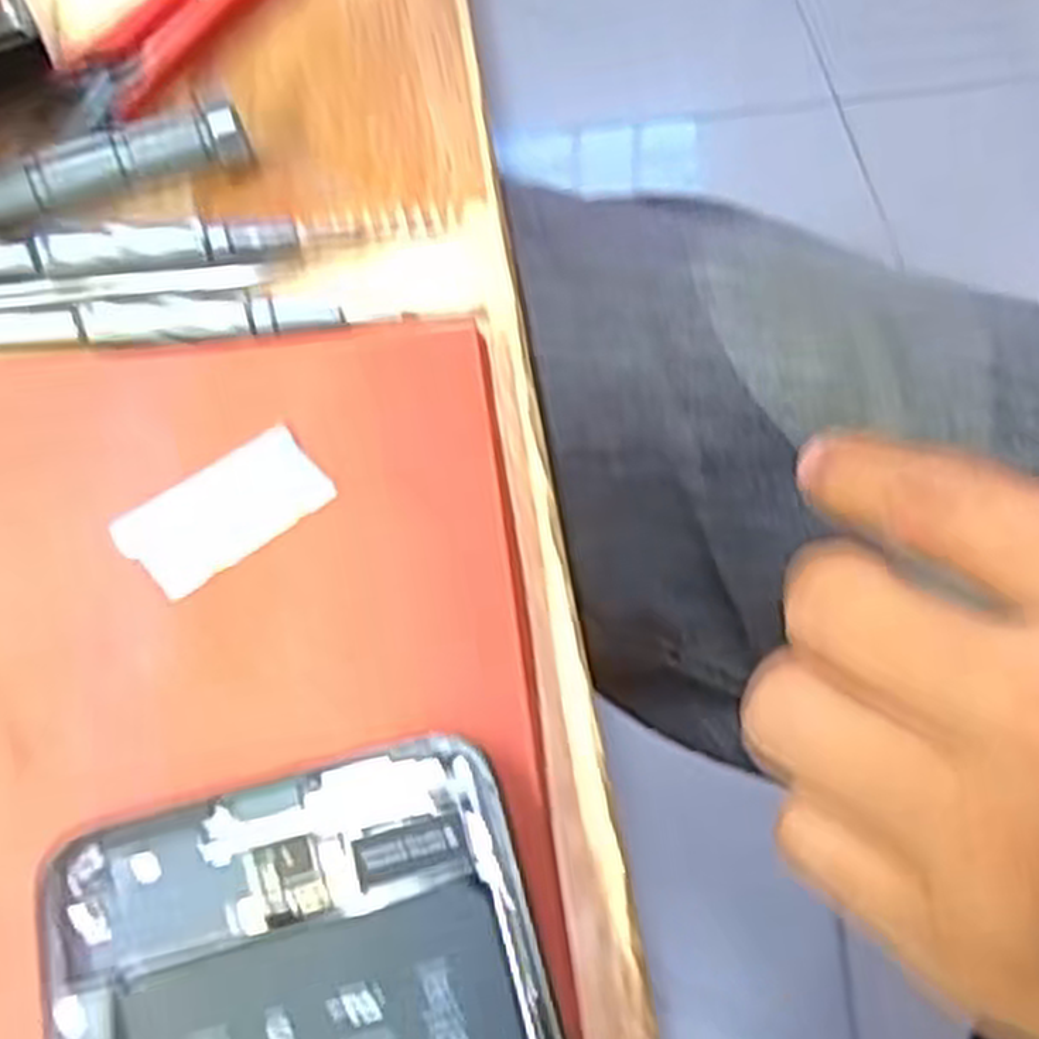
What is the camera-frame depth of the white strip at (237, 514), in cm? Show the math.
Edge pixels: (139, 567), (310, 456)
Actual size across the line of sight ≈ 4.1 cm
Size in the image = √((310 - 139)² + (567 - 456)²) = 204 px
Focal length ≈ 1140 px
Distance from the camera = focal length · actual size / size in the image = 1140 · 4.1 / 204 = 22.9 cm
